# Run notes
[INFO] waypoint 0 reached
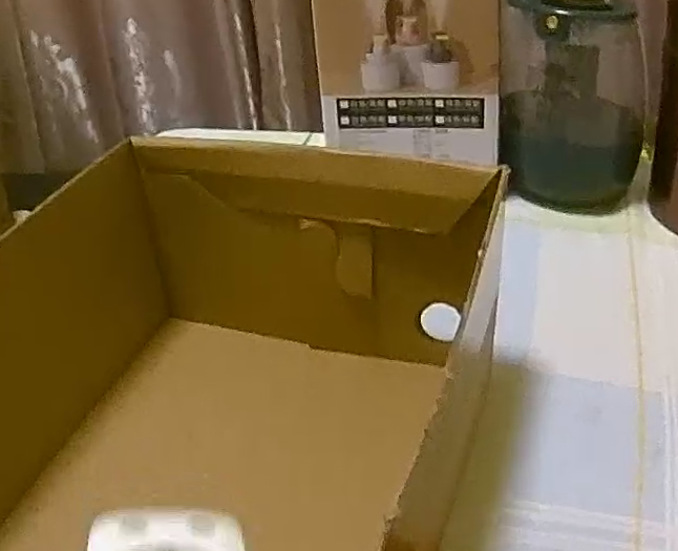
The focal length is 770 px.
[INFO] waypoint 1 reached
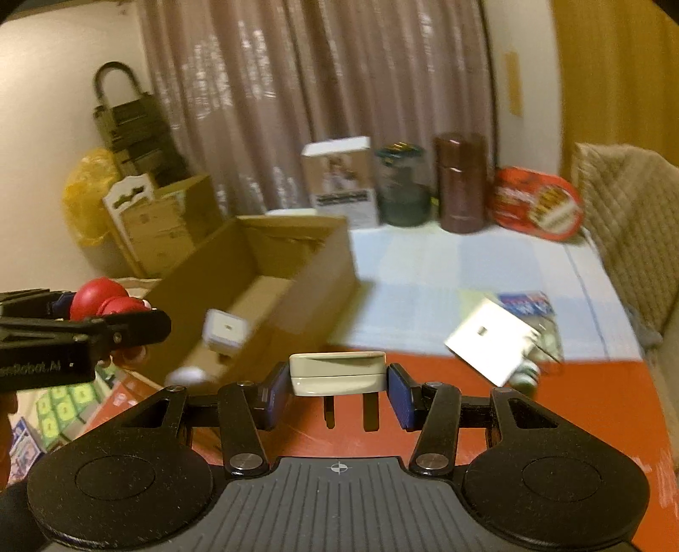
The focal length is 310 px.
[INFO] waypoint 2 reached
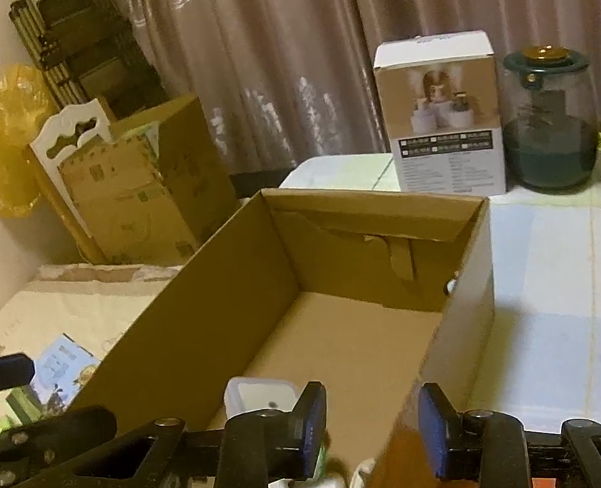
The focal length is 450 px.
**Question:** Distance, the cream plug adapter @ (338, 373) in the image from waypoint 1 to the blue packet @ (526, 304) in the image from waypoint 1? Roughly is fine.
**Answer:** Best guess: 36 cm.

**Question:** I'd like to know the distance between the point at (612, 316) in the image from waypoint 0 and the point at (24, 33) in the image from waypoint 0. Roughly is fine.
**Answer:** Somewhere around 153 cm.

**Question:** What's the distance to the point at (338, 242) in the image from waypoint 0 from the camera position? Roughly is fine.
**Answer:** About 42 cm from the camera.

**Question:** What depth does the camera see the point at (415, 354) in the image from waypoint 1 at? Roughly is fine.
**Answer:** Close to 40 cm.

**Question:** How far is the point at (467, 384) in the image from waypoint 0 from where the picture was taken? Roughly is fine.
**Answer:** It's roughly 32 cm from the lens.

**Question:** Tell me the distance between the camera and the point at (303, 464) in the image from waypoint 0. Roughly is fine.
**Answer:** Roughly 39 cm from the viewpoint.

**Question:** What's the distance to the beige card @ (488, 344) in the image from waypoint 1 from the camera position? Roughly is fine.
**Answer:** Looks like 36 cm.

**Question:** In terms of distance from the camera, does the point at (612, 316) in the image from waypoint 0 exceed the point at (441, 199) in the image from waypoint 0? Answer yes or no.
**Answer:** yes

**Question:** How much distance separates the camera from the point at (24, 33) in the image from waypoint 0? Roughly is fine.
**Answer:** 162 cm from the camera.

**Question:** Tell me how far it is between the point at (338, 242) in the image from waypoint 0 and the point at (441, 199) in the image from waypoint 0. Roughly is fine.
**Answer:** Roughly 7 cm in a straight line.

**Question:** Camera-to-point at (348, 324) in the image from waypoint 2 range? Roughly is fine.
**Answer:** The point at (348, 324) in the image from waypoint 2 sits about 44 cm away.

